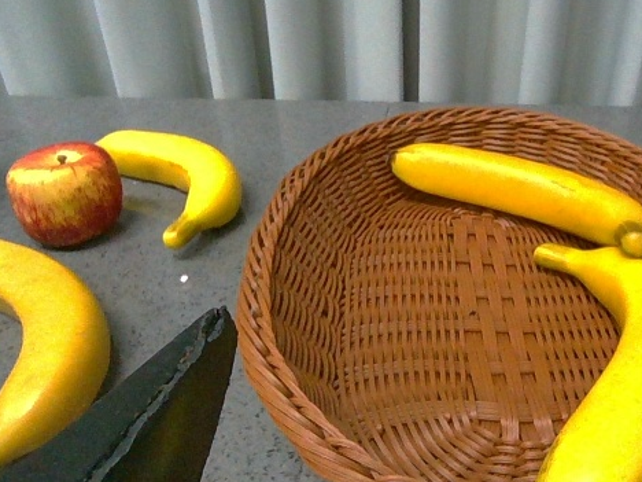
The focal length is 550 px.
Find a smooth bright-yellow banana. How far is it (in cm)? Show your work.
Position in the image: (553, 195)
Edges: (517, 214), (533, 163)
Size in the image = sqrt((533 - 517)^2 + (214 - 163)^2) = 53 px
True size ≈ 3.7 cm
Distance from the camera = focal length * true size / size in the image = 550 * 3.7 / 53 = 38.4 cm
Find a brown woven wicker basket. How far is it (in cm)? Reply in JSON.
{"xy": [423, 363], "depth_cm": 28.5}
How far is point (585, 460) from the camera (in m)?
0.19
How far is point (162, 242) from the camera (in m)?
0.40
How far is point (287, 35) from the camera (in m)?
0.63
